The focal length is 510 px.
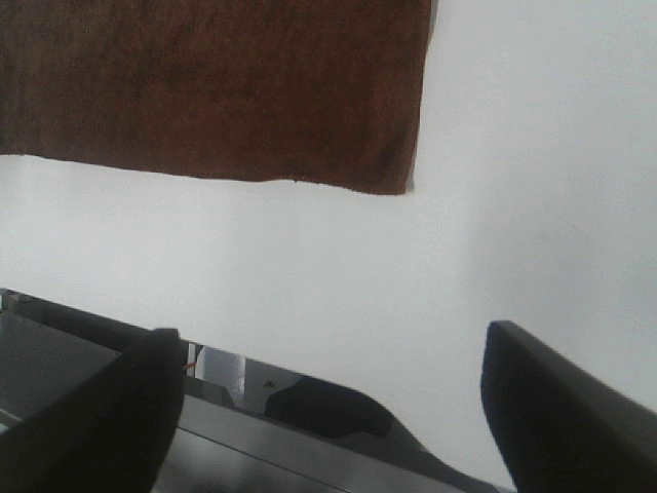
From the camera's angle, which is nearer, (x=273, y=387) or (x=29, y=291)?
(x=273, y=387)

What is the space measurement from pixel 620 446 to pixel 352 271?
18.9 centimetres

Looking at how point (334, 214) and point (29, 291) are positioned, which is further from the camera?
point (29, 291)

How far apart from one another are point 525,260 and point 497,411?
12.3 cm

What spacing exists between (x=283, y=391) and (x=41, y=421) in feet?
0.69

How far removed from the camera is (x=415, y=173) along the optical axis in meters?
0.24

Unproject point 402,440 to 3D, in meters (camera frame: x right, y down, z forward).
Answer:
(0.036, 0.103, 0.253)

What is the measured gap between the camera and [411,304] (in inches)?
9.64

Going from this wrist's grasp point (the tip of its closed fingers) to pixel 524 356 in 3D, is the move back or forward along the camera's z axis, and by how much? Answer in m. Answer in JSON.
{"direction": "back", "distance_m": 0.022}

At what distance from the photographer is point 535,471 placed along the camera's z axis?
96 mm

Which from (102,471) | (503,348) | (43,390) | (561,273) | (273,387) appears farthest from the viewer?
(43,390)

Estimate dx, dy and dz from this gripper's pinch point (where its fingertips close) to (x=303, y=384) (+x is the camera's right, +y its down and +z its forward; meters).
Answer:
(-0.014, 0.052, 0.155)

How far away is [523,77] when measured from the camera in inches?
8.55

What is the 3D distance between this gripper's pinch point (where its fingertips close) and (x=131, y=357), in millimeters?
44

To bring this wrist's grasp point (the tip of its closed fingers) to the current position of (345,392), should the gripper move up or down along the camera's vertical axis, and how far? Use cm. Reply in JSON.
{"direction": "down", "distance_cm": 5.3}

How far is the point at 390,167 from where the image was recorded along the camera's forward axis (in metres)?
0.24

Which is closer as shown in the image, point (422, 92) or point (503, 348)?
point (503, 348)

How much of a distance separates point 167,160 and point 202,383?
132 mm

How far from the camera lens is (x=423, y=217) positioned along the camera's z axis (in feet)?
0.79

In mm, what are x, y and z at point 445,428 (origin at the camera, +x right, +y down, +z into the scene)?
(55, 94, 243)

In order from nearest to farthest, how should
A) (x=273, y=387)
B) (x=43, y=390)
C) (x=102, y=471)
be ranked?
1. (x=102, y=471)
2. (x=273, y=387)
3. (x=43, y=390)

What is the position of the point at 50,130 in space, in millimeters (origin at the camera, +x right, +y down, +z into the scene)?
(-181, -64, 337)

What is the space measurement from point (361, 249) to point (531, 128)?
0.307 feet

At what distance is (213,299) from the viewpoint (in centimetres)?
29.5

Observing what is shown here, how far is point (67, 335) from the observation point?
1.148 ft

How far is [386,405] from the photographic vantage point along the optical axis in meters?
0.26

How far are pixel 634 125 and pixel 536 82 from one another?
0.04 meters
